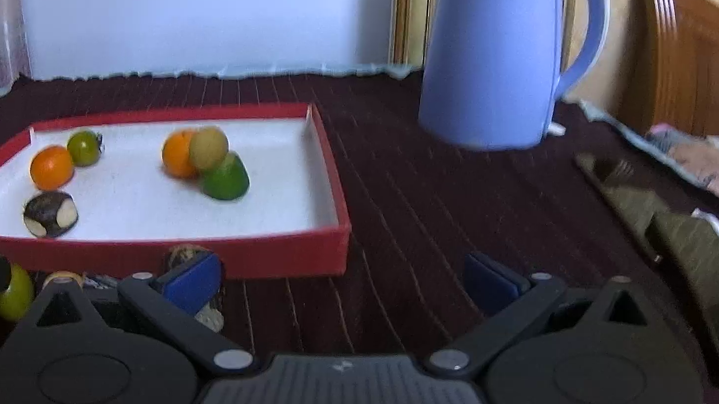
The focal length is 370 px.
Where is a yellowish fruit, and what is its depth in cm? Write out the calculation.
Pixel: (210, 143)
Endpoints: (191, 164), (223, 132)
Span in the image = √((223 - 191)² + (164 - 132)²) = 45 px
Real span ≈ 3.0 cm
Distance = focal length · real span / span in the image = 370 · 3.0 / 45 = 24.7 cm
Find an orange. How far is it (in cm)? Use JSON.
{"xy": [50, 168], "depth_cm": 24.1}
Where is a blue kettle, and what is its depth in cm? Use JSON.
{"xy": [493, 81], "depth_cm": 33.0}
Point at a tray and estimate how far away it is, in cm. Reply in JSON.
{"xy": [295, 159], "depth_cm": 31.4}
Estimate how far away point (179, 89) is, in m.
0.505
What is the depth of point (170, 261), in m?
0.158
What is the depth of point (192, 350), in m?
0.058
